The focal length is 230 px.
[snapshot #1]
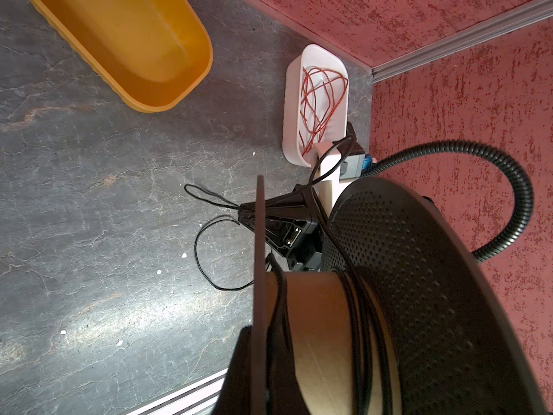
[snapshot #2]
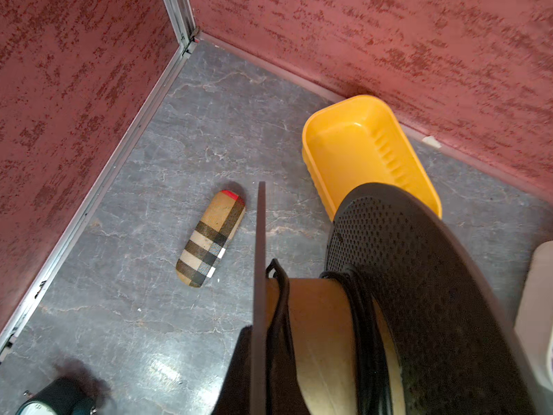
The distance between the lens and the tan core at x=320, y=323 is 0.113 meters.
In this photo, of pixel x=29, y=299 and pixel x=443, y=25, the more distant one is pixel x=29, y=299.
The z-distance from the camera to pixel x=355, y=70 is 0.436 meters.
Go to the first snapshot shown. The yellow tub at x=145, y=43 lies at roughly 0.354 meters from the camera.
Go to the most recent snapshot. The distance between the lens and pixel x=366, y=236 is 0.133 meters.
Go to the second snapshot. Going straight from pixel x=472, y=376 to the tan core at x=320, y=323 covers 0.055 meters.
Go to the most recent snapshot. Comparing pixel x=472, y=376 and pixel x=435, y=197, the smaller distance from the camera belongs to pixel x=472, y=376.
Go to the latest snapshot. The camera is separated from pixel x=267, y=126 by 0.458 meters.
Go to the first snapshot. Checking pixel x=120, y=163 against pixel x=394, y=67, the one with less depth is pixel x=120, y=163.
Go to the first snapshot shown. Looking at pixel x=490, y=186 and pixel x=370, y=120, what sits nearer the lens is pixel x=490, y=186.
